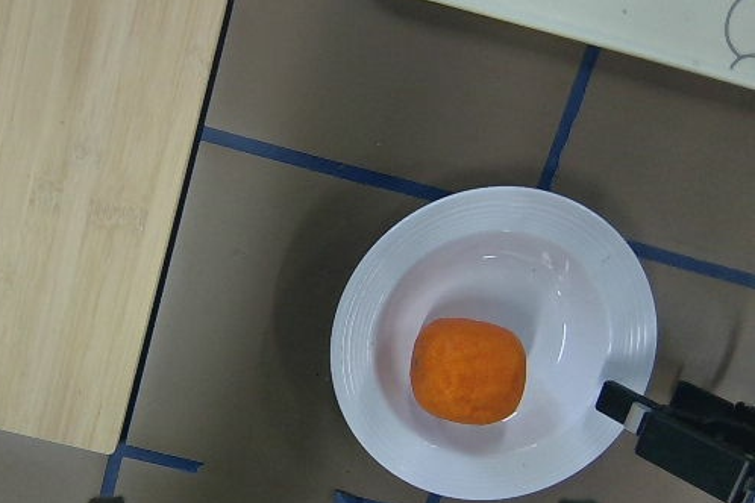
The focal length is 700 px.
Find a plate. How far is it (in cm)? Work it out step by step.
Position in the image: (523, 259)
Edge pixels: (345, 417), (642, 269)
Size in pixels = √((642 - 345)² + (417 - 269)²) = 332 px
Real size ≈ 22.4 cm
Depth = focal length × real size / size in pixels = 700 × 22.4 / 332 = 47.2 cm
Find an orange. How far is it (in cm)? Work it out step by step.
Position in the image: (467, 361)
Edge pixels: (411, 371), (525, 371)
Size in pixels = 525 - 411 = 114 px
Real size ≈ 7.3 cm
Depth = focal length × real size / size in pixels = 700 × 7.3 / 114 = 44.8 cm
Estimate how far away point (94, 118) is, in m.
0.457
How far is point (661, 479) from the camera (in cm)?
53.9
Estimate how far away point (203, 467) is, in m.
0.525
